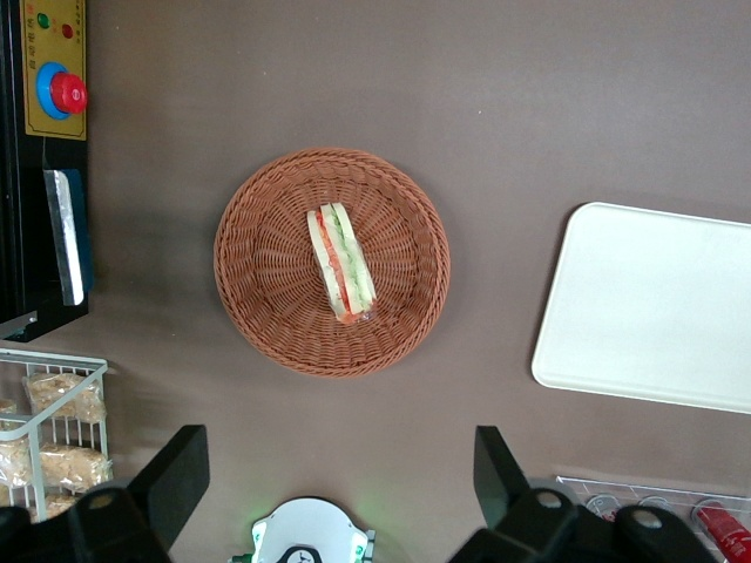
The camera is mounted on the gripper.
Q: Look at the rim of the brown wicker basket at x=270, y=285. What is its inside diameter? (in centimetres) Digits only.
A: 27.4
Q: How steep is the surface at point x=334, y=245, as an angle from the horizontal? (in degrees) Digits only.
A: 42
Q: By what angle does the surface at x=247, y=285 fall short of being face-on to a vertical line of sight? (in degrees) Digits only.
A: 54
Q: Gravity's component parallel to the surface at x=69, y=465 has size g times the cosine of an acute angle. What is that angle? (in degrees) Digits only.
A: 85
